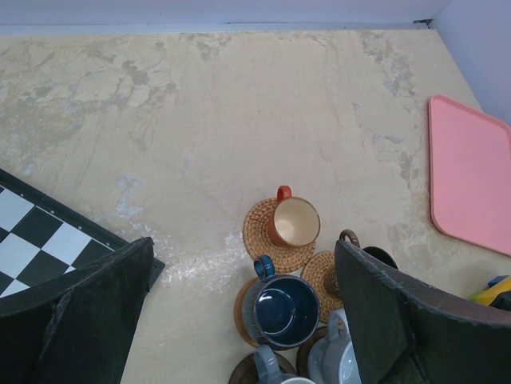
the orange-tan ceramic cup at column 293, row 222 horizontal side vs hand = right
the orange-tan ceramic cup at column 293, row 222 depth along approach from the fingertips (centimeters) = 15.2
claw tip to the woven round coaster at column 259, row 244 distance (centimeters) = 27.8
